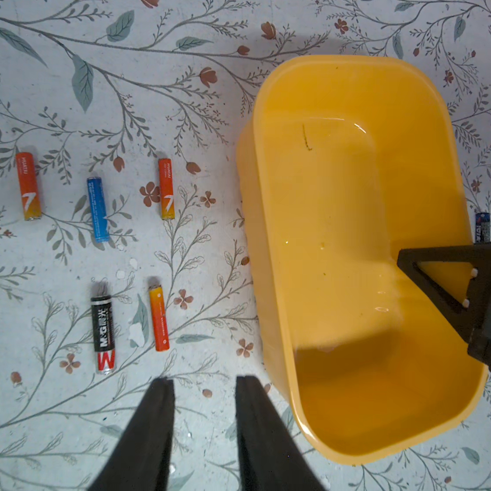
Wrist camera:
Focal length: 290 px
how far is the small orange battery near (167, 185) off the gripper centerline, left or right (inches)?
1.4 in to the left
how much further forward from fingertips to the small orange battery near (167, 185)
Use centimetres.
14.9 cm
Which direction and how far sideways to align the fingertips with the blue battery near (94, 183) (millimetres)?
84 mm to the left
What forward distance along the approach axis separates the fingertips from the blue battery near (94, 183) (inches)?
5.4 in
